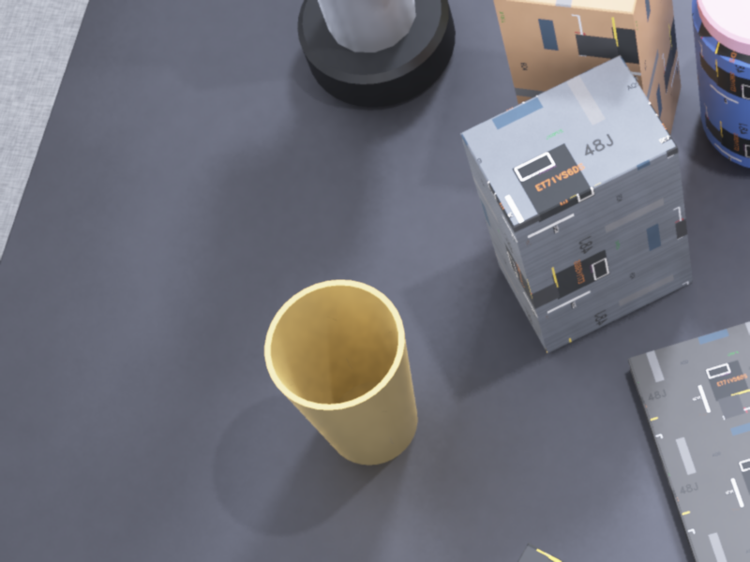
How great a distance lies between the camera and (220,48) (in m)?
1.305

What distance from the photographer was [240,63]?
4.257ft

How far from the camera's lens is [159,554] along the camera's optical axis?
1.162 meters

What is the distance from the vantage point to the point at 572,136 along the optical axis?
1052 mm

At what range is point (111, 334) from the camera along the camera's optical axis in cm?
122.9

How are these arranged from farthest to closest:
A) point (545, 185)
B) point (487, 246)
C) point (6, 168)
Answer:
point (6, 168) > point (487, 246) > point (545, 185)

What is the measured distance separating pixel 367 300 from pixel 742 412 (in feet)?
0.694

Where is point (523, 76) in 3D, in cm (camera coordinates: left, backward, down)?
(-8.0, -111.7, -11.0)

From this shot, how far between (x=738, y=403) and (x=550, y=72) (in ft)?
0.673

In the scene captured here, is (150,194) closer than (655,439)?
No

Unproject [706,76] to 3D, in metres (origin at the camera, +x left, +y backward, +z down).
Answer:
(-0.182, -1.139, -0.112)

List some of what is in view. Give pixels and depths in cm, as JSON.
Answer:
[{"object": "cup", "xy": [343, 364], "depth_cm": 115.9}]

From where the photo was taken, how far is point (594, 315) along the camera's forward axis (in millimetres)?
1156

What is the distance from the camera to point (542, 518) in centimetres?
113.0

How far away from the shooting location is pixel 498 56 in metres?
1.265

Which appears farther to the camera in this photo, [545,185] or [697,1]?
[697,1]

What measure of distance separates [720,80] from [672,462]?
8.19 inches

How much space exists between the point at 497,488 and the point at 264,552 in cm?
13.4
